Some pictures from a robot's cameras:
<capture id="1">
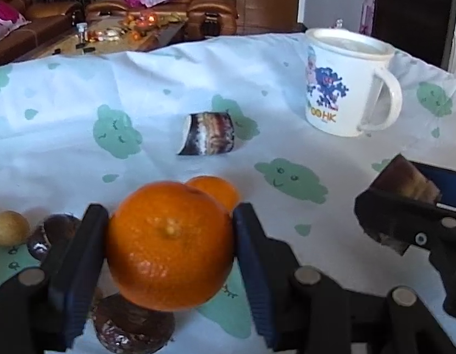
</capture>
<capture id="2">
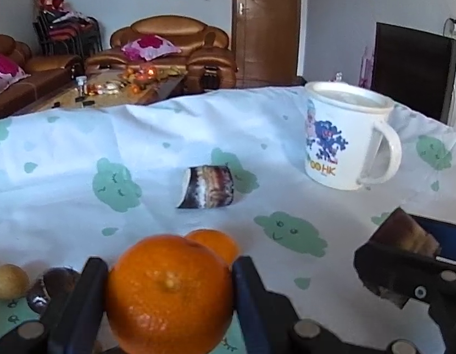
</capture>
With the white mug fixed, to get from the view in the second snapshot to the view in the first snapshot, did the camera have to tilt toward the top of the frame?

No.

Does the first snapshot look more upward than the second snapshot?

No.

